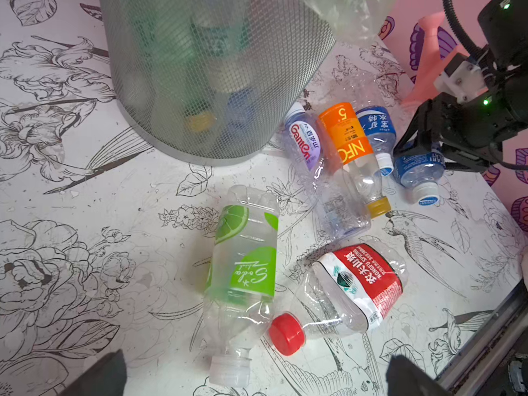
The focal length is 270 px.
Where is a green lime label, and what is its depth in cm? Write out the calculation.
Pixel: (252, 277)
Edge pixels: (234, 269), (275, 271)
Apparent size = sqrt((275 - 234)**2 + (271 - 269)**2) = 41 px
True size ~ 3.6 cm
Depth = focal length * true size / apparent size = 270 * 3.6 / 41 = 23.7 cm
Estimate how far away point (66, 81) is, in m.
0.305
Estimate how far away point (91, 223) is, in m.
0.254
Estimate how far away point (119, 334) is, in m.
0.226
